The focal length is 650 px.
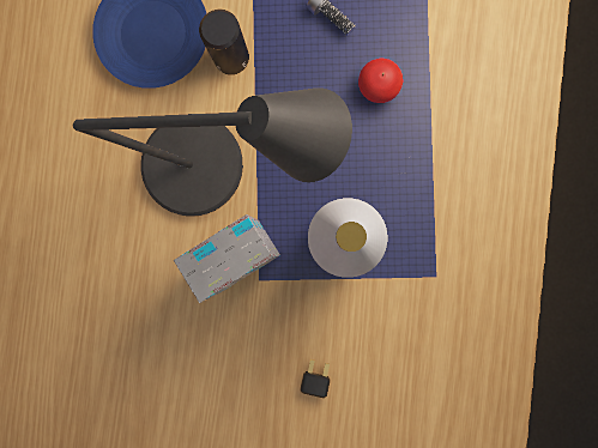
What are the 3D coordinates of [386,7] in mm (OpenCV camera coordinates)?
(129, -320, 966)

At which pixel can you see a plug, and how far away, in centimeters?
[315,381], 93.0 centimeters

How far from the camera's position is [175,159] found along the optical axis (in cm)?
88.6

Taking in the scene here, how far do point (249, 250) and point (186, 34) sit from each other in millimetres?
382

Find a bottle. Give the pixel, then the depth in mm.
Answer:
(348, 237), 645 mm

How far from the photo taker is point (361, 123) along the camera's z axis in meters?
0.961

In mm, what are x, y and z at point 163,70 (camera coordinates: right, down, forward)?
(-202, -229, 962)

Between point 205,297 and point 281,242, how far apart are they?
0.669ft

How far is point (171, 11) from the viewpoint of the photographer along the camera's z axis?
0.970 m

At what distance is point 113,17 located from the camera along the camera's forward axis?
0.965 metres

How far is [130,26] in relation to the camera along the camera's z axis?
3.185ft

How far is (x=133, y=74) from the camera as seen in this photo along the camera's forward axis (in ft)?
3.144

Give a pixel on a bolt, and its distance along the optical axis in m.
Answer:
(328, 10), 0.941 m

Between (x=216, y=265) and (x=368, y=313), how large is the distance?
0.897 feet

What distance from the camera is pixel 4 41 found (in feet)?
3.211

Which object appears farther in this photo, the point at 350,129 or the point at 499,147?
the point at 499,147

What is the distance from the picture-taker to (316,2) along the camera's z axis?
3.058 feet

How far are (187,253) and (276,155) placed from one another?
0.805ft

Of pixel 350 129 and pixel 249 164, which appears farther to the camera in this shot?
pixel 249 164
